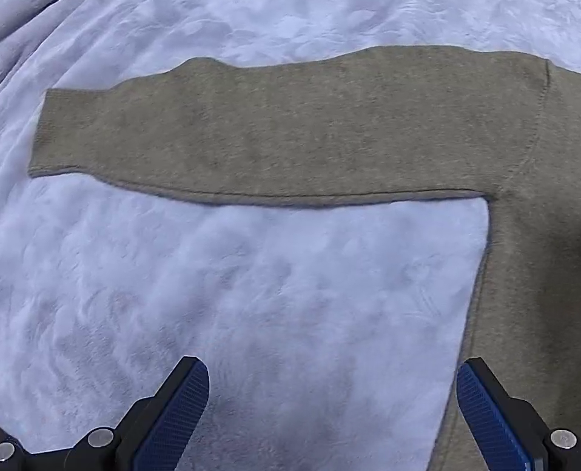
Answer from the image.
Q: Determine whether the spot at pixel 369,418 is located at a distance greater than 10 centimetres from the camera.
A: Yes
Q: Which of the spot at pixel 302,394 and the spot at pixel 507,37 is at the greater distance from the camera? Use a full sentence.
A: Between the spot at pixel 302,394 and the spot at pixel 507,37, the greater distance from the camera belongs to the spot at pixel 507,37.
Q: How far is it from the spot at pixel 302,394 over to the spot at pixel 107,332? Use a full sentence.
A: The estimated distance from the spot at pixel 107,332 to the spot at pixel 302,394 is 14.5 centimetres.
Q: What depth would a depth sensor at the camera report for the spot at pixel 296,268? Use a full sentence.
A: The range from the camera to the spot at pixel 296,268 is 24.7 centimetres.
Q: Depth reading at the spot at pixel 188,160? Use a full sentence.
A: Looking through the camera, the spot at pixel 188,160 is about 27.0 centimetres away.
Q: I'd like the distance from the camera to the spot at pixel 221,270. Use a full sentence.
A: The spot at pixel 221,270 appears at a camera distance of 24.8 centimetres.
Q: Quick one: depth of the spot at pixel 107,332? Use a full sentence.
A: The spot at pixel 107,332 is at a depth of 24.1 centimetres.
